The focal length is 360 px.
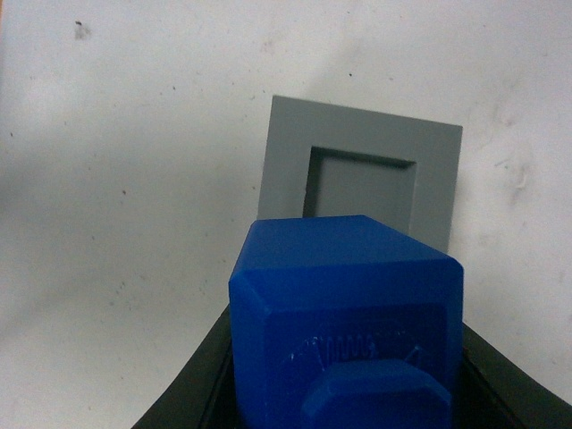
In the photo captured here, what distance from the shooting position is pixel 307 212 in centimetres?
17.6

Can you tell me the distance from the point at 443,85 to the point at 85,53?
23.4cm

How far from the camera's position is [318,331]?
61 mm

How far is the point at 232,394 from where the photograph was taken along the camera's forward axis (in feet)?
0.23

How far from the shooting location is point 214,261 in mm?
228

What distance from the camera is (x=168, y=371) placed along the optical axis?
0.23 meters

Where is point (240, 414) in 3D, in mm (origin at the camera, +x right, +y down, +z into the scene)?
(-9, 38, 70)

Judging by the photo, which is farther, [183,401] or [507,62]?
[507,62]

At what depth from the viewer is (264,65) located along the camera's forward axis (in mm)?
230

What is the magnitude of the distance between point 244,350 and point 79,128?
0.701ft

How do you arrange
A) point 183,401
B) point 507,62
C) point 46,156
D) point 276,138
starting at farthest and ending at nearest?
point 507,62
point 46,156
point 276,138
point 183,401

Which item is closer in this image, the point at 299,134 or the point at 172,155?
the point at 299,134

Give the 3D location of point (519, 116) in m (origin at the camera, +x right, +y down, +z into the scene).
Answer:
(0.161, -0.070, 0.243)

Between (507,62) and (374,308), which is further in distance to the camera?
(507,62)

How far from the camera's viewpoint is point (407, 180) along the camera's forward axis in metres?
0.17

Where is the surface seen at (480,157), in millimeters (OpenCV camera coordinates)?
(132, -42, 240)

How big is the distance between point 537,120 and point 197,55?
234mm

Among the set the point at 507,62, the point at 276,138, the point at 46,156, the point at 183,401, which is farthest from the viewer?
the point at 507,62

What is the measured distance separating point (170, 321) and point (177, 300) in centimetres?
1.4

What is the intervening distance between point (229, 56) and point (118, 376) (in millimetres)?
216

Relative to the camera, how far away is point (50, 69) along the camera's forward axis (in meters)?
0.22

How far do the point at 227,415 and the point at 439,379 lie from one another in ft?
0.13

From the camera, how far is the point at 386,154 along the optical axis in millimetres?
164
